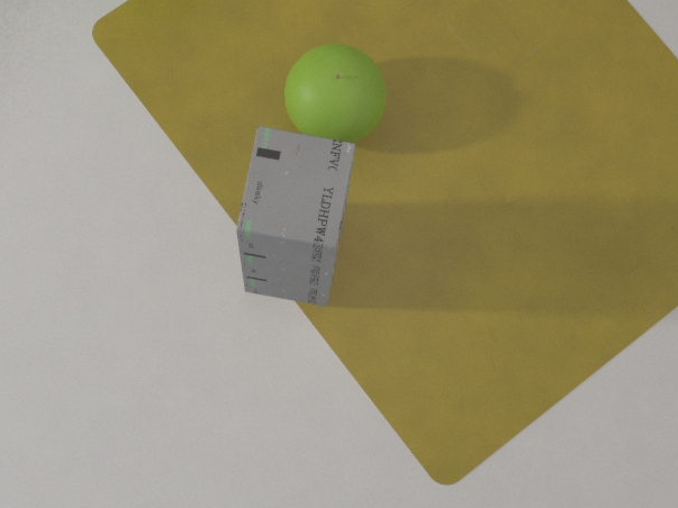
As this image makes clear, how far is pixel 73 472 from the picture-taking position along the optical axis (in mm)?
1030

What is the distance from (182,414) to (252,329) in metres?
0.088

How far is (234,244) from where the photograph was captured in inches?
42.50

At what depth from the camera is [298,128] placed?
1067 millimetres

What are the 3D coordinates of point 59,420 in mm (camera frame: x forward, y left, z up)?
(1040, 223, -133)

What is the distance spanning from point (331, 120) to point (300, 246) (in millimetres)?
185

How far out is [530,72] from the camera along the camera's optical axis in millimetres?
1126

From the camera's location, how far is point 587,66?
1.130 metres

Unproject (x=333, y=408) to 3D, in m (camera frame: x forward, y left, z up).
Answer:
(1.051, 0.005, -0.125)

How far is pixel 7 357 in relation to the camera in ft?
3.444

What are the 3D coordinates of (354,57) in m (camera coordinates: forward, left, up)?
(1.046, -0.013, 0.159)

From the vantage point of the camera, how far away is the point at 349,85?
3.394ft

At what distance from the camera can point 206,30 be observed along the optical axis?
1122 mm

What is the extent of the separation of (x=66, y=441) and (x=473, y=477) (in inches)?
12.87

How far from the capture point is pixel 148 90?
1.107m

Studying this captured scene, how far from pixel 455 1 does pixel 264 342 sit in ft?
1.135
